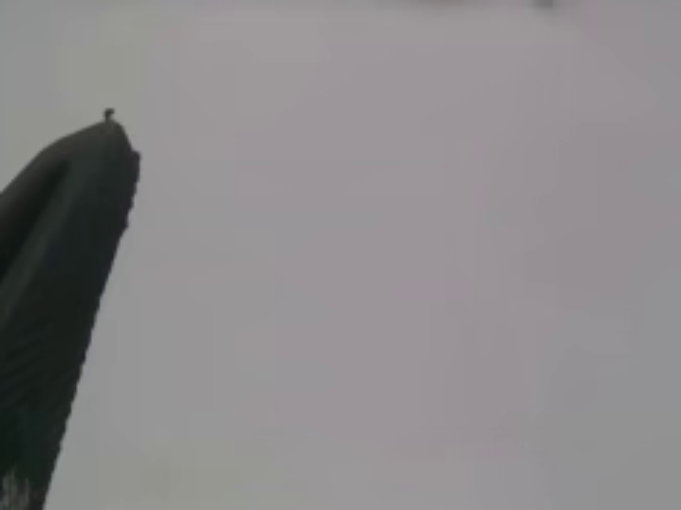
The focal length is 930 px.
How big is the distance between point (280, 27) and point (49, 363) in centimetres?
37.8

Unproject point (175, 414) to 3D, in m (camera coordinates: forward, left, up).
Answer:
(0.286, 0.049, -0.048)

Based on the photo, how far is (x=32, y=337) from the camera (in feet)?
0.31

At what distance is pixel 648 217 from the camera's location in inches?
13.62

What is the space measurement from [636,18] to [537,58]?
0.07m

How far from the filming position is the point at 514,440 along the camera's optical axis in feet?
0.90

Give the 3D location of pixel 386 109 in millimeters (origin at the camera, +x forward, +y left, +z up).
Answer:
(402, -21, 64)

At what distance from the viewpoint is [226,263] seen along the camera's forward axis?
33.4 cm

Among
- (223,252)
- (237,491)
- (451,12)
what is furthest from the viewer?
(451,12)

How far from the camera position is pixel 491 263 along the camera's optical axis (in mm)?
331

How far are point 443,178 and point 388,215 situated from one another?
0.03 meters

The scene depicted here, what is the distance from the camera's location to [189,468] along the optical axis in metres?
0.27

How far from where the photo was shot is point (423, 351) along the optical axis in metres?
0.30

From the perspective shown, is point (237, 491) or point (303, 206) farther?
point (303, 206)

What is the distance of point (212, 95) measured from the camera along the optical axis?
0.41 metres

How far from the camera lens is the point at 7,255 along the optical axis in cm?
9.9

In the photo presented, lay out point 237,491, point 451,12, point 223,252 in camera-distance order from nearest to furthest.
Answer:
point 237,491
point 223,252
point 451,12

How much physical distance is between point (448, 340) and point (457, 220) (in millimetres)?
60

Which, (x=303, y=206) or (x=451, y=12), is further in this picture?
(x=451, y=12)

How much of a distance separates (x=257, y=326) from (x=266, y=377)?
23mm

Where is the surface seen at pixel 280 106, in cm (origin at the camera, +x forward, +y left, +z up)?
(40.5, 2.5, 6.5)

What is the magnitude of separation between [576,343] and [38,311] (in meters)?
0.23

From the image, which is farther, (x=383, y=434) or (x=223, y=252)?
(x=223, y=252)
